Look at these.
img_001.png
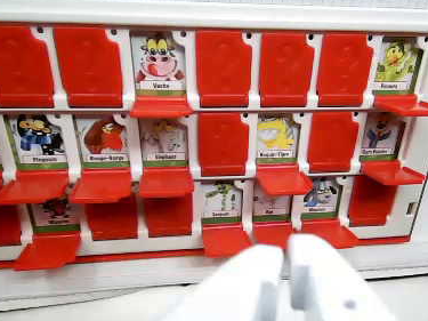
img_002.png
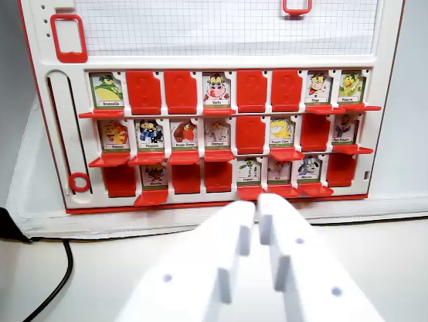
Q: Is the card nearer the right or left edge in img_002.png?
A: left
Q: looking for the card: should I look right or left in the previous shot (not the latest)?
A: right
